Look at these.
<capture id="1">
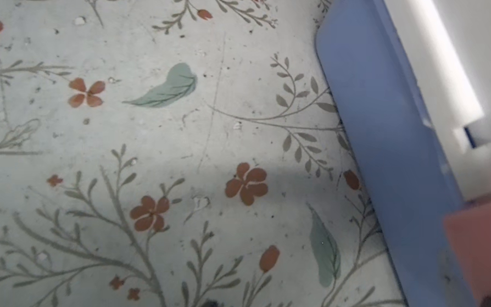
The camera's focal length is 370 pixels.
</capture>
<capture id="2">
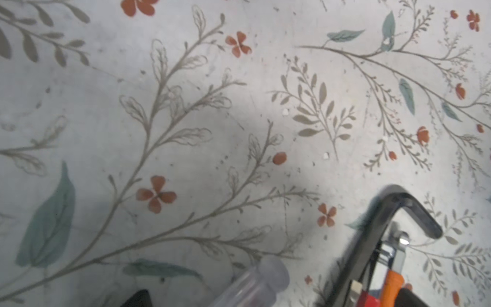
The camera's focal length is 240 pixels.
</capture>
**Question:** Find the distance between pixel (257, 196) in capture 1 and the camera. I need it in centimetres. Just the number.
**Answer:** 16.0

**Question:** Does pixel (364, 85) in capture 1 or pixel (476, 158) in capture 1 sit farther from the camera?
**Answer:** pixel (364, 85) in capture 1

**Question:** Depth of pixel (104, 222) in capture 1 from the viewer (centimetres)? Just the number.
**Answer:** 15.0

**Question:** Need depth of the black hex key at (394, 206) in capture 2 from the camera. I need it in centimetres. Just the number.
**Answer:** 12.9

